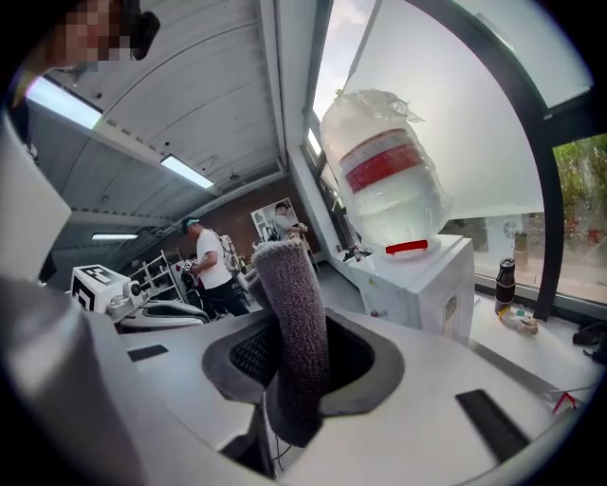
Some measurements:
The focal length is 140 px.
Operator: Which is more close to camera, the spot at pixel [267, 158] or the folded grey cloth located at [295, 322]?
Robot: The folded grey cloth located at [295, 322]
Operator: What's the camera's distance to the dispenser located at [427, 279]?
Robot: Approximately 24.4 cm
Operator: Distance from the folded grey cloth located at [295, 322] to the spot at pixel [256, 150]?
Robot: Approximately 340.4 cm
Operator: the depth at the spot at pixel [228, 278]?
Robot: Approximately 150.4 cm
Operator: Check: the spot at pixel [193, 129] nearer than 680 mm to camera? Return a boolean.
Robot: False
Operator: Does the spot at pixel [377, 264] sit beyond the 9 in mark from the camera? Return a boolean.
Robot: True
